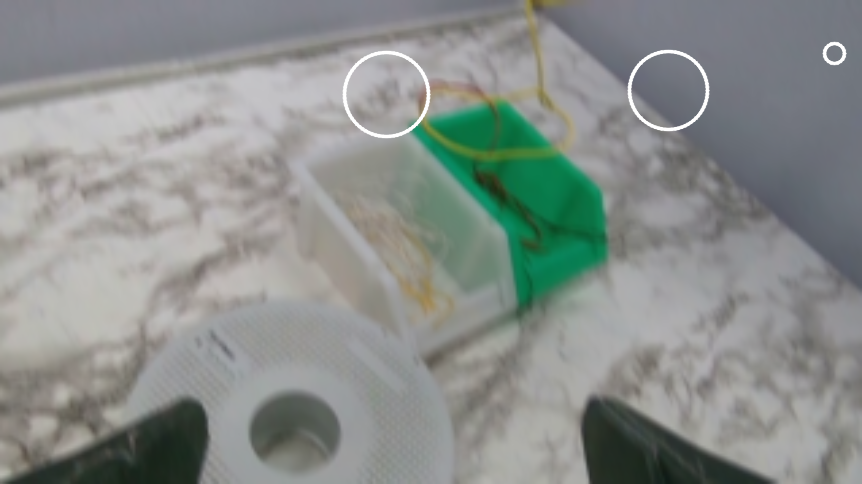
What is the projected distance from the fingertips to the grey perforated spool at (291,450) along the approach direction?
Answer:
14.6 cm
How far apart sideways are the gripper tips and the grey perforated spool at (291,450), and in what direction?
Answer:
left: 8.8 cm
